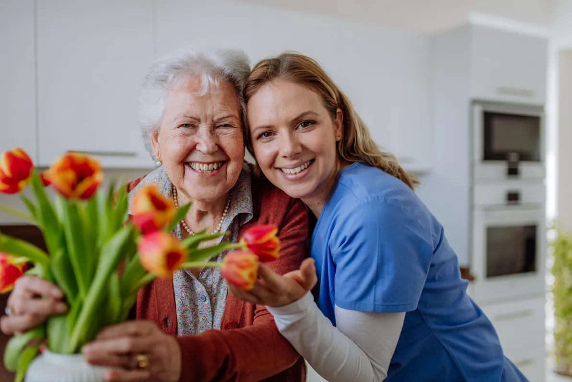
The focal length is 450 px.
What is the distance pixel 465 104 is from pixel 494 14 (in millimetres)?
1260

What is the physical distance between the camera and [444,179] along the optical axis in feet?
9.66

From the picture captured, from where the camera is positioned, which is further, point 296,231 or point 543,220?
point 543,220

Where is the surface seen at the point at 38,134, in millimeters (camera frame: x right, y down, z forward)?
(-1137, -258, 2074)

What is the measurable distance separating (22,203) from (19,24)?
888 mm

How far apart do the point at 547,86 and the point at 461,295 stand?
2.99 meters

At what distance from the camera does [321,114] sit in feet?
3.48

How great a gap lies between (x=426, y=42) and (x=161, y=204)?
2.90 m

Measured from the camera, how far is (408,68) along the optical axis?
2.94 metres

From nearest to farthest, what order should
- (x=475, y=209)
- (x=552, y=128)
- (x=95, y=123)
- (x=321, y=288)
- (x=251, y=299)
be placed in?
(x=251, y=299) → (x=321, y=288) → (x=95, y=123) → (x=475, y=209) → (x=552, y=128)

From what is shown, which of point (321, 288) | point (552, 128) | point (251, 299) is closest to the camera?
point (251, 299)

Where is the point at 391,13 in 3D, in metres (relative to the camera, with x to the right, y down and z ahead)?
(0.75, -1.26, 3.22)

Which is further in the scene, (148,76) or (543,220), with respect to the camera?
(543,220)

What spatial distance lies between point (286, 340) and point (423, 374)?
16.4 inches

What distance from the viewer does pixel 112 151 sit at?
2211 mm

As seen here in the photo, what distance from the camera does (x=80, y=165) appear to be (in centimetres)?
47

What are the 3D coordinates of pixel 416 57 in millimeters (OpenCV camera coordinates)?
(855, -874, 2961)

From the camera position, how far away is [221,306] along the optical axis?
0.99 metres

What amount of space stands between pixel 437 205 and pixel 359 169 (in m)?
2.08

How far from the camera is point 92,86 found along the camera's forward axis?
7.09 ft

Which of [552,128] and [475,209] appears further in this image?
[552,128]

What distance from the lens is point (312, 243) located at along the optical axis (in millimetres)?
1071

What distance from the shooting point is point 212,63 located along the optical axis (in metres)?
1.03
